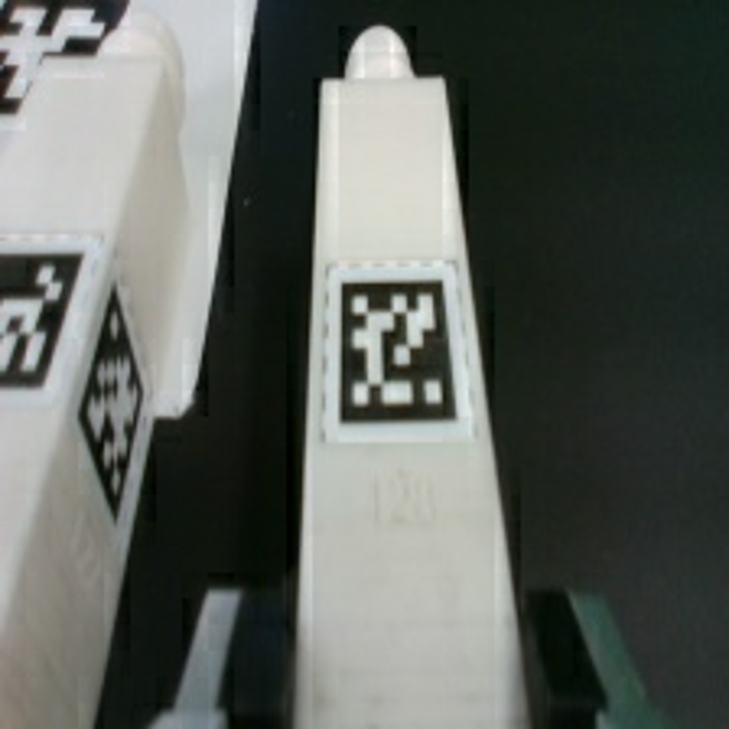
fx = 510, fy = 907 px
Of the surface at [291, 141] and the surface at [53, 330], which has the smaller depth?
The surface at [53, 330]
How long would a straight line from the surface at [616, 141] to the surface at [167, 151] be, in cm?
14.1 cm
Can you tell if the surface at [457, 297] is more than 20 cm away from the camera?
No
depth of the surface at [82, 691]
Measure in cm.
8.9 cm
